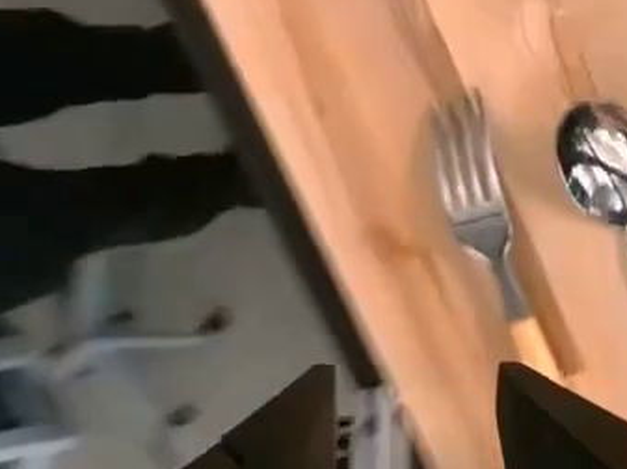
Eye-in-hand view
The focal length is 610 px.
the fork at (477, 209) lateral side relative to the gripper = right
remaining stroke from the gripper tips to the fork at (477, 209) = 0.13 m
